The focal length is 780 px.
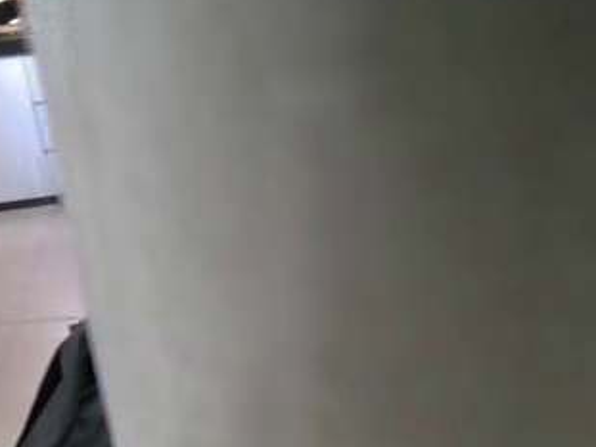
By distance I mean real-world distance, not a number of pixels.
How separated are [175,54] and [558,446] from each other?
36mm

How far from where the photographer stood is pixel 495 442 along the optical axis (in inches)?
2.00

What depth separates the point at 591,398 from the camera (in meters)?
0.050

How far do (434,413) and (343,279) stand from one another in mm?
11

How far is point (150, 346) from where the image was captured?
0.058 meters

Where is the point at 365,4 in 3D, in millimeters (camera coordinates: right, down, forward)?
(4, -12, 46)

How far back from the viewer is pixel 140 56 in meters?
0.052

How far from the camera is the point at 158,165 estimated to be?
53 mm

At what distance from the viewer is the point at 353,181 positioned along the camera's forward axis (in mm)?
48

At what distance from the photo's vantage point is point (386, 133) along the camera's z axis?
1.84 inches

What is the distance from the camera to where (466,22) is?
4.5cm

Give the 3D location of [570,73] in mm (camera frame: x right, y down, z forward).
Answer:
(15, -8, 44)

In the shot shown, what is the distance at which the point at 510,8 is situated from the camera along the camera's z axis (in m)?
0.044

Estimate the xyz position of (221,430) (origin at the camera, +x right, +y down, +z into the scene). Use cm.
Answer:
(-0.6, 1.5, 5.6)
